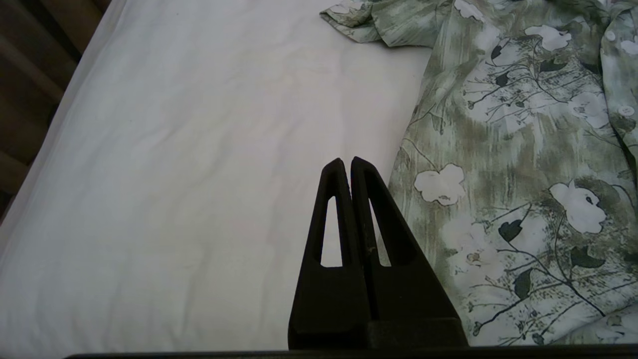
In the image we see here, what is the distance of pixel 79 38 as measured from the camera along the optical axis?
1265 mm

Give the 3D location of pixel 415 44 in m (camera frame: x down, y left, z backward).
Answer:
(-0.167, -0.115, -0.384)

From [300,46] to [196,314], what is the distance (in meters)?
0.316

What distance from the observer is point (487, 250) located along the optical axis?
26.4 cm

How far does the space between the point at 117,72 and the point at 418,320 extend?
1.487ft

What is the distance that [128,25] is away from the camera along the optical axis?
0.432m

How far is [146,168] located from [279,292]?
188mm

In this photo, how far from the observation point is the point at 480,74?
0.350 metres

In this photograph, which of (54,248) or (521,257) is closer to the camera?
(521,257)

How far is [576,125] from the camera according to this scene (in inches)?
12.36

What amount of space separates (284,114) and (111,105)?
0.203 meters

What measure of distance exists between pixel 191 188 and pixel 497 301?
28.4 centimetres

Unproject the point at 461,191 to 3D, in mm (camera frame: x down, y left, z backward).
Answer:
(6, -126, -286)

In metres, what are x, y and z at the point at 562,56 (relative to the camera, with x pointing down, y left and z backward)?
(-0.140, -0.268, -0.352)

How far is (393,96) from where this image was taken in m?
0.356

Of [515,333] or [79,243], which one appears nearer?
[515,333]

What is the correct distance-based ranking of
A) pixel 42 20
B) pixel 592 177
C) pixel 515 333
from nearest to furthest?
pixel 515 333
pixel 592 177
pixel 42 20

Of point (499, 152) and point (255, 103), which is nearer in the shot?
point (499, 152)

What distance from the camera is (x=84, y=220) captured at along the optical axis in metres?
0.308

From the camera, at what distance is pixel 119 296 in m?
0.281

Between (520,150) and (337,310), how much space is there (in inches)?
11.85

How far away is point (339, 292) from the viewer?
0.078m

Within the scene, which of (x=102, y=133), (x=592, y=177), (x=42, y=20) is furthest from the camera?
(x=42, y=20)
